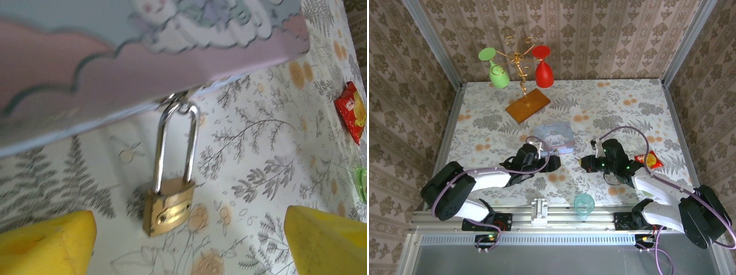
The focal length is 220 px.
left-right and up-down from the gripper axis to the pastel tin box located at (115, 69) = left: 1.7 cm; up: 6.4 cm
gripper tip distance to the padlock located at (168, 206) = 2.4 cm
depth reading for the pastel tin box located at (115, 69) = 4.9 cm
